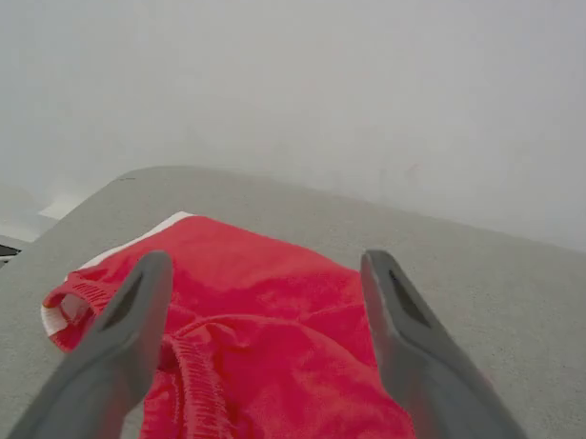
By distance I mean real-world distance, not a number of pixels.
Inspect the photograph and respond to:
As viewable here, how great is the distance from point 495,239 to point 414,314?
414 millimetres

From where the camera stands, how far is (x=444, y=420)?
6.9 cm

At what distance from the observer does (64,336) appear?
0.284 m

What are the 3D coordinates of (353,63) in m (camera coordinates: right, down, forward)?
(0.075, -0.194, 0.577)

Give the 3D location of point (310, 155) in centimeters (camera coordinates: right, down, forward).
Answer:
(2.3, -8.9, 65.7)

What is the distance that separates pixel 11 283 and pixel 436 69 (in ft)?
1.622

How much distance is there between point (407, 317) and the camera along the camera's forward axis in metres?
0.088

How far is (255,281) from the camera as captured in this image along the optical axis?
31.4 centimetres

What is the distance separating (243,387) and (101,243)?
0.686 feet

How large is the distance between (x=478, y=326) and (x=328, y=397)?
6.03 inches

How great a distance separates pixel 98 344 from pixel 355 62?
1.814ft

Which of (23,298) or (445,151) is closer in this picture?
(23,298)

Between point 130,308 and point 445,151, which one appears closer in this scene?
point 130,308

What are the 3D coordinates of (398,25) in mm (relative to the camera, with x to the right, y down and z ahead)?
(124, -228, 544)

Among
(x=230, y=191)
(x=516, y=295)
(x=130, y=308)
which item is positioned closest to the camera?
(x=130, y=308)

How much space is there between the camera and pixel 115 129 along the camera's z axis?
27.91 inches

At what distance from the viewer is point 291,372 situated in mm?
247

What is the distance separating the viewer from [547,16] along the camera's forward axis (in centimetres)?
50.5

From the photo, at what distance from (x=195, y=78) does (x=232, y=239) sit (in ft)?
1.164

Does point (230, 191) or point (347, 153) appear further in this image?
point (347, 153)

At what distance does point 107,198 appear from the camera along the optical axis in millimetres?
476

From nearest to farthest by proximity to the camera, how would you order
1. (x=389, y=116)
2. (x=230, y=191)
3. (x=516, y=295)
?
(x=516, y=295) < (x=230, y=191) < (x=389, y=116)

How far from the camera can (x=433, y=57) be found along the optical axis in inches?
21.77
